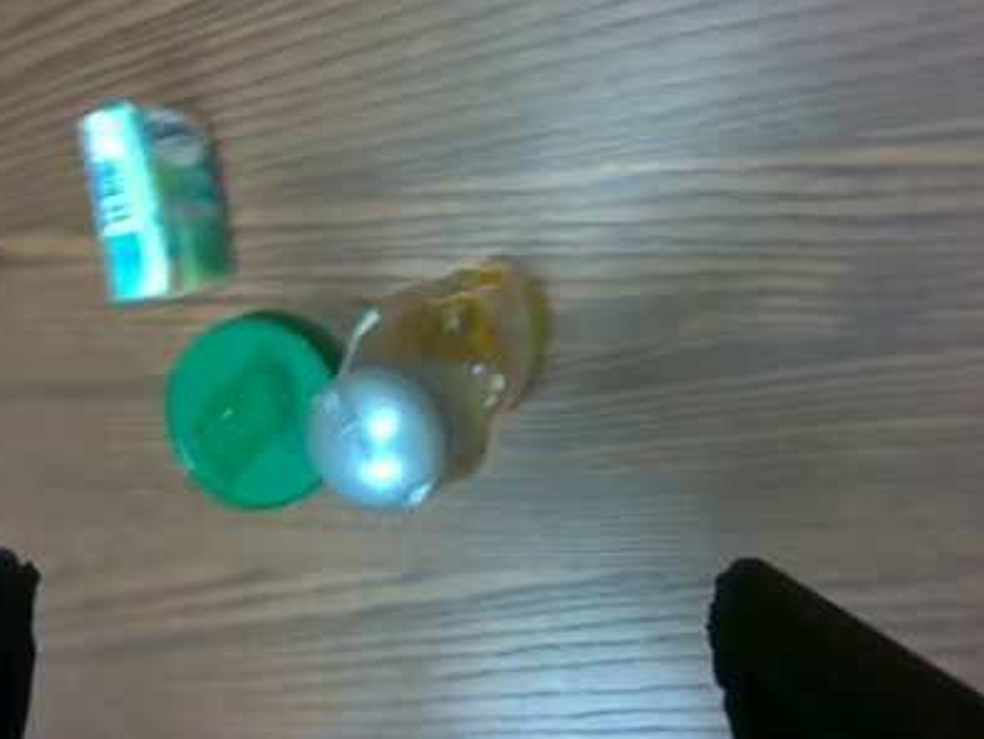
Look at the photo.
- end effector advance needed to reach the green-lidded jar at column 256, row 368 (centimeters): 16.0
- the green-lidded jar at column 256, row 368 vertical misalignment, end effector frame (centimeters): down: 6.0
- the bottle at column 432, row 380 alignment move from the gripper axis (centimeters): right: 0.8, then down: 2.0
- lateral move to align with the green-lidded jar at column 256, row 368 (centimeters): left: 4.7
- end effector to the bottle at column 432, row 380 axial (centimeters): 8.5
